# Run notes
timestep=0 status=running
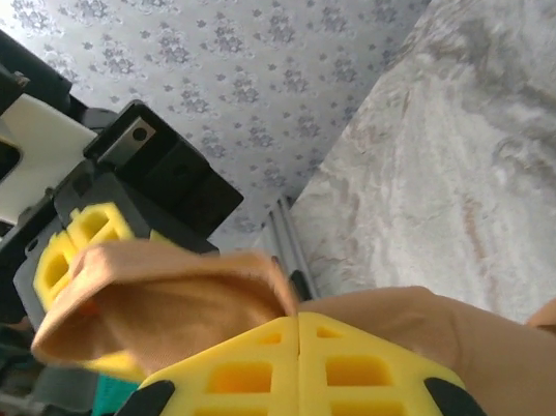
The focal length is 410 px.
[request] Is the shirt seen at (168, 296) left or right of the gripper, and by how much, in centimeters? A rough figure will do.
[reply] 4 left
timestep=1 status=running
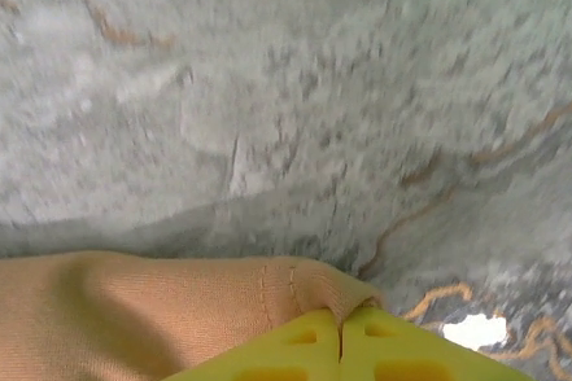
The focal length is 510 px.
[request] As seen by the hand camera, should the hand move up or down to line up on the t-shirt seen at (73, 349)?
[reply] down
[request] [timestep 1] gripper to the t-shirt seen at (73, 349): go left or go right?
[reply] left
